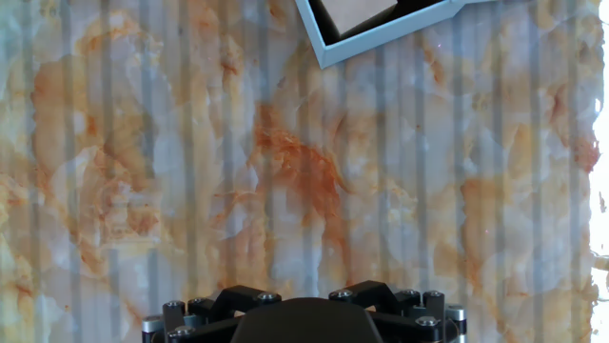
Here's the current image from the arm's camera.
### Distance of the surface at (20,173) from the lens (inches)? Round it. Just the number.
17

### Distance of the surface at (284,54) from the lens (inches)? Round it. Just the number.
17

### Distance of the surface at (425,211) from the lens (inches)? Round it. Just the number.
17

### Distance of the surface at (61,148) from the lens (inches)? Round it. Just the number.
17

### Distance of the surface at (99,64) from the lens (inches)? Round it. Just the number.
17

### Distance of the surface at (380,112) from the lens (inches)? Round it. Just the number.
17

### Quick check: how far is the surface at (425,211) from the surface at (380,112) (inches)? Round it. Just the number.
4

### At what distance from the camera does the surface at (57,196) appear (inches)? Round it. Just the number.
17

